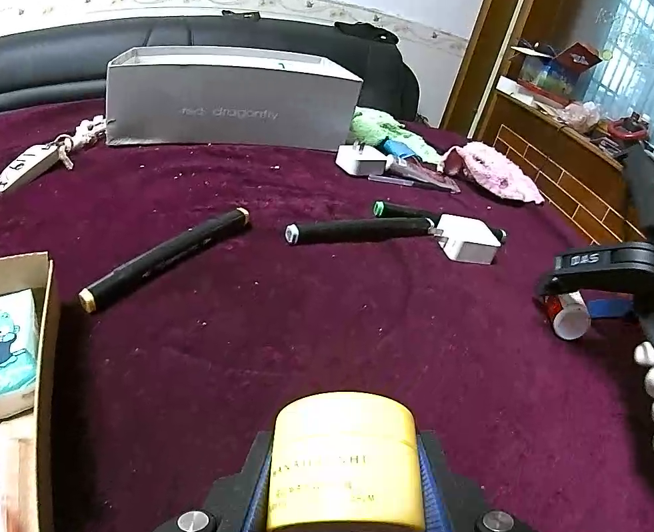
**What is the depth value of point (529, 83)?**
around 113.3 cm

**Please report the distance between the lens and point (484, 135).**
around 143.4 cm

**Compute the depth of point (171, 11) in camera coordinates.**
around 128.4 cm

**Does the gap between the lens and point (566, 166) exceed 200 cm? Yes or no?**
no

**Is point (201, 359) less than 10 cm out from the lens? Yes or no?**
no

